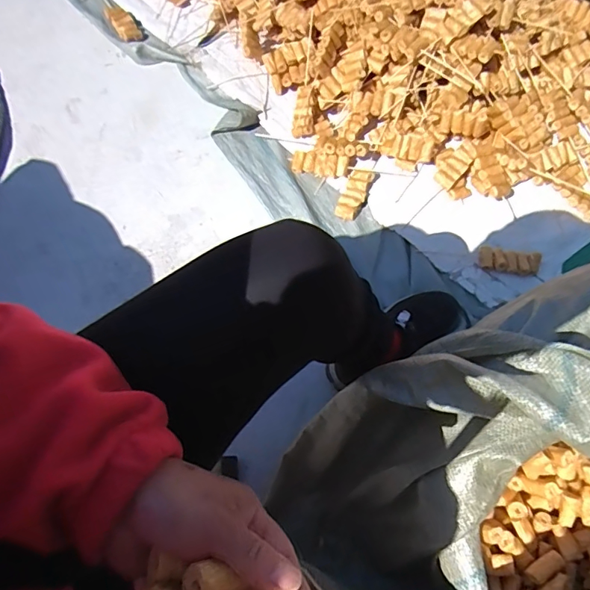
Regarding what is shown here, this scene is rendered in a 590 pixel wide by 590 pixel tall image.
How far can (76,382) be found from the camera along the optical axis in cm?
28.1

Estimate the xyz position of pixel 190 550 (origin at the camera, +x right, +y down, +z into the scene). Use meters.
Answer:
(-0.058, 0.144, 0.255)

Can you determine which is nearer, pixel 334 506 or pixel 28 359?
pixel 28 359

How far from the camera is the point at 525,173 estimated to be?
86.2 centimetres

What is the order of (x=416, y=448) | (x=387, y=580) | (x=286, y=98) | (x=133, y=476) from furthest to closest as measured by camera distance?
1. (x=286, y=98)
2. (x=387, y=580)
3. (x=416, y=448)
4. (x=133, y=476)

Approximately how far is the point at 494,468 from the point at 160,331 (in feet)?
1.270

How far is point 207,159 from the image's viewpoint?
3.200 feet

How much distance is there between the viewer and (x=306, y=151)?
0.959 metres

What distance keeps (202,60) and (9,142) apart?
17.38 inches

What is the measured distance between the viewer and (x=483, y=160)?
0.860 meters

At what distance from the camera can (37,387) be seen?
273 millimetres

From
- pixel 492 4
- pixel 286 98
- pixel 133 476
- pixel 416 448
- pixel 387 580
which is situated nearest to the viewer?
pixel 133 476

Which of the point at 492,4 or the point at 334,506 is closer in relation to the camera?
the point at 334,506

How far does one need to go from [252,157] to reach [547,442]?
0.741 m

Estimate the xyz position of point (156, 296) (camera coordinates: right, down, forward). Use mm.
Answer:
(-120, 2, 407)

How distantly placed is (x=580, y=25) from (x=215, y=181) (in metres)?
0.810

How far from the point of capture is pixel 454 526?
49.0cm

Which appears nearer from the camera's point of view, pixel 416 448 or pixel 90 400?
pixel 90 400

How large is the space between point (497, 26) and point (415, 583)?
952mm

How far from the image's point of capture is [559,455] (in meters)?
0.516

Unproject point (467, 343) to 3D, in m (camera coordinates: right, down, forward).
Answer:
(0.221, 0.063, 0.582)

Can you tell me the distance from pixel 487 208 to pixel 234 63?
0.623 metres

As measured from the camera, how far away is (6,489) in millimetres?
251
